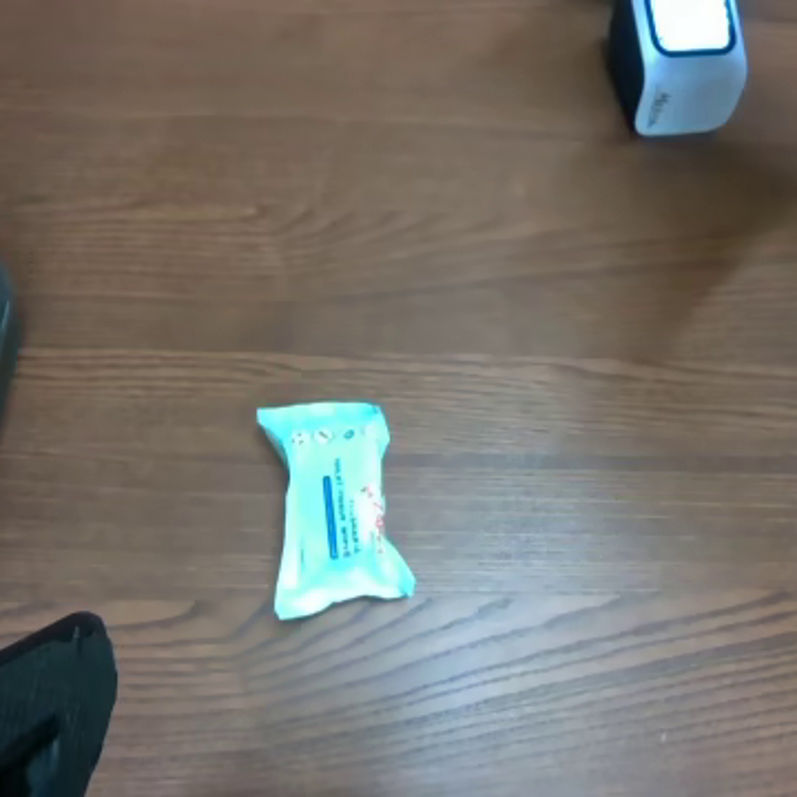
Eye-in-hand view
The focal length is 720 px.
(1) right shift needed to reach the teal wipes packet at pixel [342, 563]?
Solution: no
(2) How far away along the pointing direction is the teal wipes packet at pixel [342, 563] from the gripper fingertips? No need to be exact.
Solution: approx. 10 in
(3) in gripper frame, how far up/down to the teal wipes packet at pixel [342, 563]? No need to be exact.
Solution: down by 7 in
